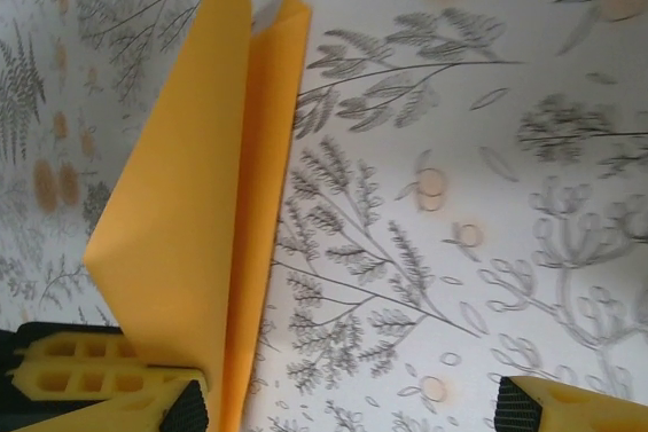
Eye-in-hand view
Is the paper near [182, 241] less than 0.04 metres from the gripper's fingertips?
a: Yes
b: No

b

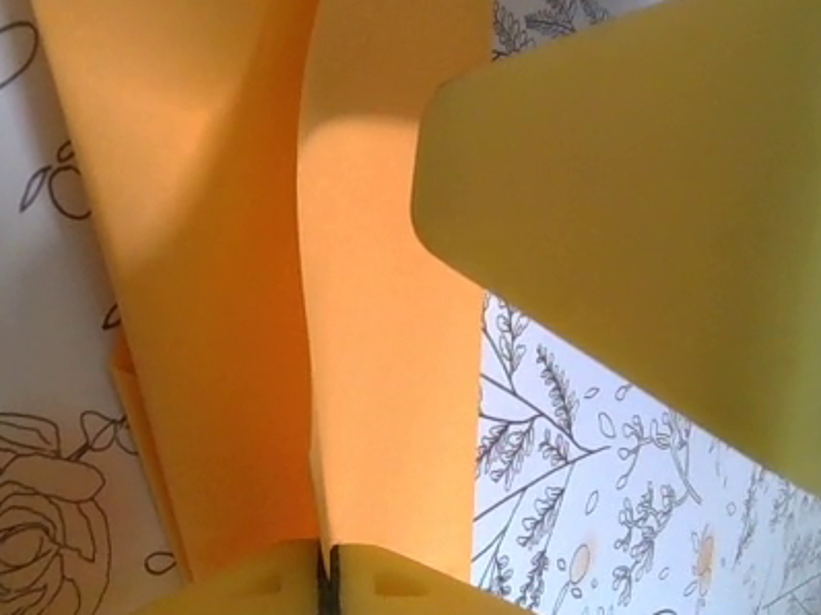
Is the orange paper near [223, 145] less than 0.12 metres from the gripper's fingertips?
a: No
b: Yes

b

